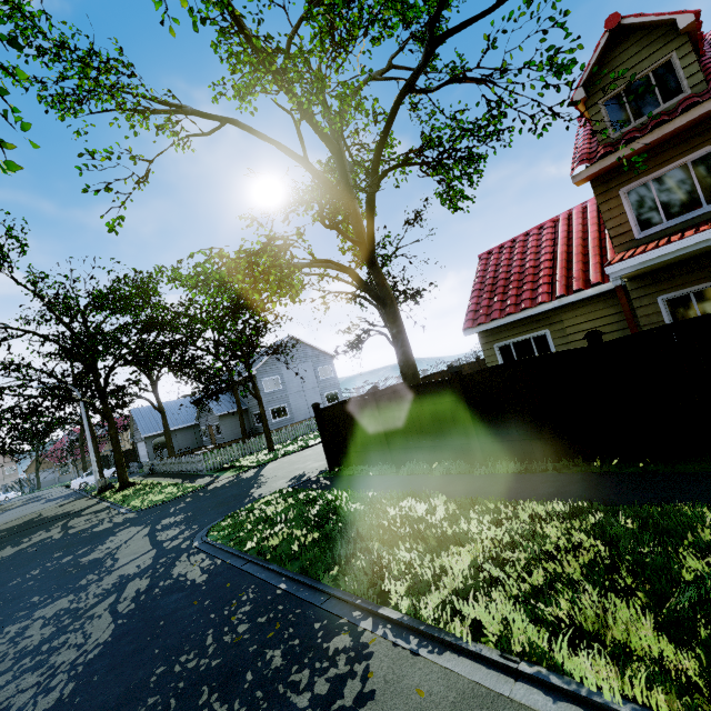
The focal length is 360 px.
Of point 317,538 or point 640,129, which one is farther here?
point 640,129

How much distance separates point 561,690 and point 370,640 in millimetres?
1811

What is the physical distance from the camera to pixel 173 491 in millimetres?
16891

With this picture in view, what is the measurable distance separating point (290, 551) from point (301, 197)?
1506cm

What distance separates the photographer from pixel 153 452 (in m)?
37.4

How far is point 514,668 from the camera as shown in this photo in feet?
9.46

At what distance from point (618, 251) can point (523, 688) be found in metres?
10.5

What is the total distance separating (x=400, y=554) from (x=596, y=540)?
2426 millimetres

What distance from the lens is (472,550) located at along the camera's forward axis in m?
4.61

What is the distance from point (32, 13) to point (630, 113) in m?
16.4

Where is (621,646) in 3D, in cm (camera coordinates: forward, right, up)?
(281, 210, -230)

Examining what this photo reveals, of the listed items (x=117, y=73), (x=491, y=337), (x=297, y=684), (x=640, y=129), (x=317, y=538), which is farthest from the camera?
(x=491, y=337)

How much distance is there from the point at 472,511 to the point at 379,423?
180 inches

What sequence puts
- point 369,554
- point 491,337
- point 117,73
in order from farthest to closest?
1. point 491,337
2. point 117,73
3. point 369,554

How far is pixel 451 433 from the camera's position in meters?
8.45

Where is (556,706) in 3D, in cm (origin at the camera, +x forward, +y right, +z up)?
(256, 144, -252)

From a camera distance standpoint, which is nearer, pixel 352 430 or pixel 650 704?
pixel 650 704

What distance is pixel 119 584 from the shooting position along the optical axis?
23.4ft

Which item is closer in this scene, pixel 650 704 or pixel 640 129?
pixel 650 704

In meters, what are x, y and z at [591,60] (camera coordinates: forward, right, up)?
(9.24, 6.14, 7.67)

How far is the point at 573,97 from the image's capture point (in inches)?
379

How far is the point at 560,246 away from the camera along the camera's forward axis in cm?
1253

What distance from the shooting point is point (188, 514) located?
1156cm
